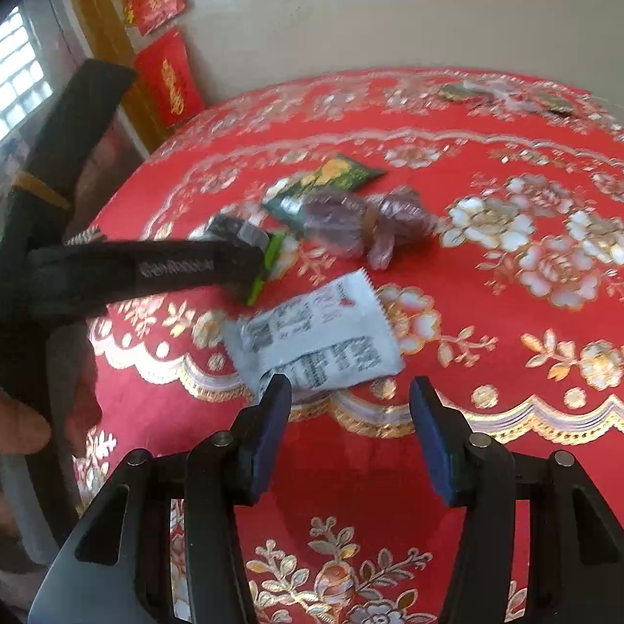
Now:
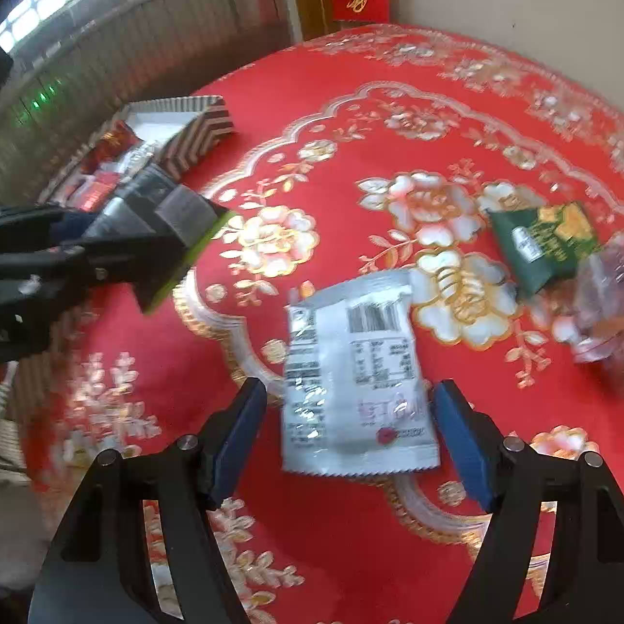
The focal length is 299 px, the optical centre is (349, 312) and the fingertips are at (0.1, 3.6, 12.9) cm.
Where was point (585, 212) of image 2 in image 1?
[350, 158]
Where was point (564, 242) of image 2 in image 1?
[323, 186]
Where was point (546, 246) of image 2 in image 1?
[307, 196]
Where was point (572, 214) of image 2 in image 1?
[330, 166]
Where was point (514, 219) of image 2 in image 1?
[281, 196]
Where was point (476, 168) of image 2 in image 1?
[261, 183]
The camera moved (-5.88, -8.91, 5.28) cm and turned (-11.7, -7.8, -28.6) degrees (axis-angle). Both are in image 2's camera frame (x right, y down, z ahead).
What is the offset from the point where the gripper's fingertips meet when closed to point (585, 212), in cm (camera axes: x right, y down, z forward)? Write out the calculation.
Match in image 1: (350, 158)
Lens distortion: too large to triangulate
Depth ~ 15.2 cm
Right of the camera ~ 16.6 cm
Down from the camera ~ -7.0 cm
From the fingertips = (right, down, depth) - fingertips = (16.6, -7.0, 15.2) - (0.1, 3.6, 12.9) = (16.5, -10.6, 2.3) cm
Between the fingers? no
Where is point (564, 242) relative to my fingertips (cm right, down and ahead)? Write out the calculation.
Match in image 1: (323, 186)
Lens distortion: large, but it has little effect on this depth
Corrected for the turn = (323, 186) rotated by (11.7, 7.8, 28.6) degrees = (450, 121)
Shift in y = 121 - 242 = -121 px
Pixels from centre = 121 - 312 = -191 px
Depth = (focal length * move down - pixels from centre * move ahead) / shift = (299 * (-8.91) - (-191) * 5.28) / (-121) = (-2664.09 - (-1008.48)) / (-121) = -1655.61 / (-121) = 13.7 cm
Right of the camera ~ 12.5 cm
Down from the camera ~ -4.0 cm
From the fingertips = (right, down, depth) - fingertips = (12.5, -4.0, 13.7) - (0.1, 3.6, 12.9) = (12.4, -7.6, 0.8) cm
Between the fingers? no
